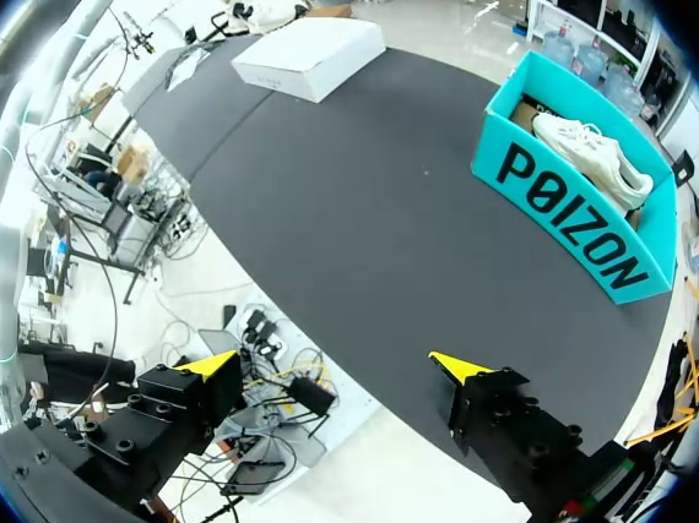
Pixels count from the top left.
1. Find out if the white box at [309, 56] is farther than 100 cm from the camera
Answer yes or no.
No
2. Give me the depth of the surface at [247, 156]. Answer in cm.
56.0
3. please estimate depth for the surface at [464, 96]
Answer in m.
0.461
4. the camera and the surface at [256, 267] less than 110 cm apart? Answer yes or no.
Yes
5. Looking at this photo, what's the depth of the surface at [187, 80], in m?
0.867
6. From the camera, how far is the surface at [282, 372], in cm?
105.5
